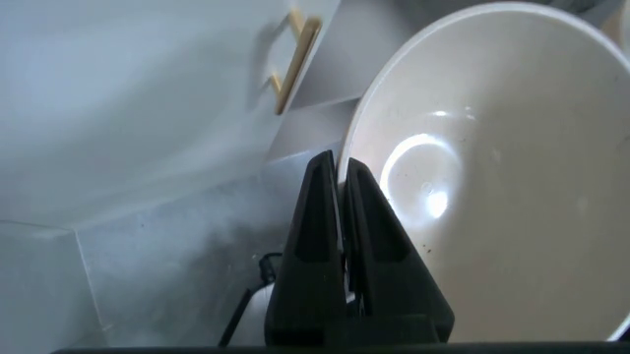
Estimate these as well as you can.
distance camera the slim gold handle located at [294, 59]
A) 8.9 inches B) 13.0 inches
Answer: A) 8.9 inches
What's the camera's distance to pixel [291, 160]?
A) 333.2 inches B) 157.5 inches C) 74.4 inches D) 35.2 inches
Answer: D) 35.2 inches
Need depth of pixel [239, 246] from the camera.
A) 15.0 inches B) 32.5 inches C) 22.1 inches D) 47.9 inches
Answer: B) 32.5 inches
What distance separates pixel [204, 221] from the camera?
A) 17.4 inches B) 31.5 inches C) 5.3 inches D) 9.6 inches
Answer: B) 31.5 inches
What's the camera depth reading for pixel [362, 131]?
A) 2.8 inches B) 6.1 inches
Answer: B) 6.1 inches
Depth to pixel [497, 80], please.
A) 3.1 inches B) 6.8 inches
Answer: B) 6.8 inches
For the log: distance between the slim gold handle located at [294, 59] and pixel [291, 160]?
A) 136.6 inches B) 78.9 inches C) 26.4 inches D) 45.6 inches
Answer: C) 26.4 inches
